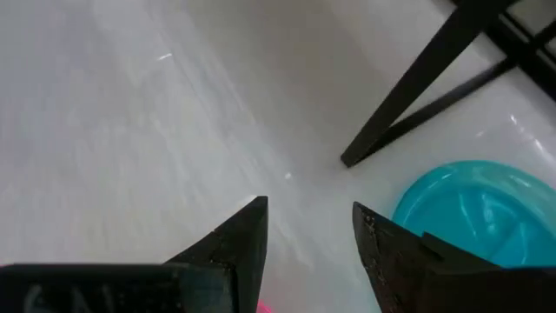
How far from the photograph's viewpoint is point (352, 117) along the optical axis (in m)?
0.228

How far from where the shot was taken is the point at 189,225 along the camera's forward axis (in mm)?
186

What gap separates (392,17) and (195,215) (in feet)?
0.837

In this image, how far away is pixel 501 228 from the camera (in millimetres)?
203

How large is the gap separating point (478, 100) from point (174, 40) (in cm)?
27.0

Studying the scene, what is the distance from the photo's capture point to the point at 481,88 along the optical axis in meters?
0.252

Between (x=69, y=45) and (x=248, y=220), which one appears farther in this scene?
(x=69, y=45)

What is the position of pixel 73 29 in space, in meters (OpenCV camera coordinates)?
(-0.171, -0.105, 0.230)

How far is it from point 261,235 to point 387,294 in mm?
39

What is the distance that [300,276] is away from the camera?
0.182m

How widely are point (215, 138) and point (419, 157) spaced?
6.25 inches

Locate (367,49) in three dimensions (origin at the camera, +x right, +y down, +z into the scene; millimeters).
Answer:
(80, -98, 254)

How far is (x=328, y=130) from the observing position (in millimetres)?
221

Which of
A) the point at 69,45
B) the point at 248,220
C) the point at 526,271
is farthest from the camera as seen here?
the point at 69,45

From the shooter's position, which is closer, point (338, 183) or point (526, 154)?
point (338, 183)

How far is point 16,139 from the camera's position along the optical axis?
0.194 m

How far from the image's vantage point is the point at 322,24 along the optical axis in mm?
259
